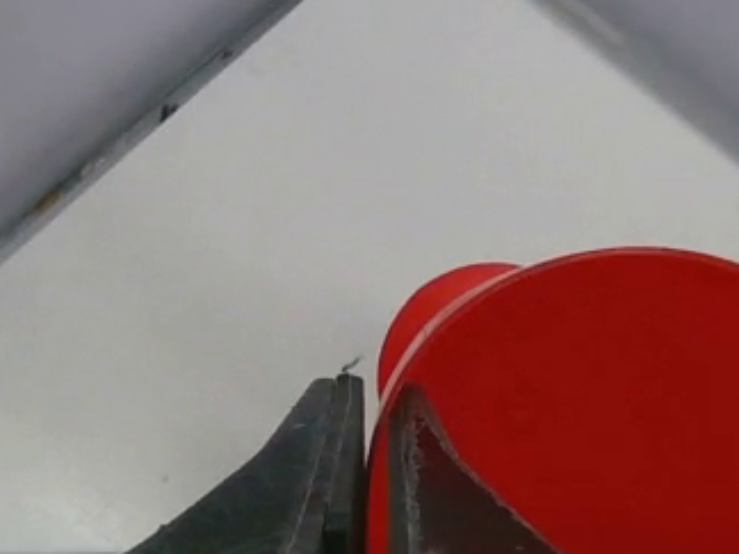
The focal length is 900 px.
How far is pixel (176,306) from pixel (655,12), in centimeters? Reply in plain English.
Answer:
It's about 43.2 cm.
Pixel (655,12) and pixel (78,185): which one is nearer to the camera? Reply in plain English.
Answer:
Pixel (78,185), it seems.
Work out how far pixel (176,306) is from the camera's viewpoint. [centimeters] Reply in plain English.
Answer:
Roughly 49.8 cm from the viewpoint.
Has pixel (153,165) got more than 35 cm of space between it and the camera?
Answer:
yes
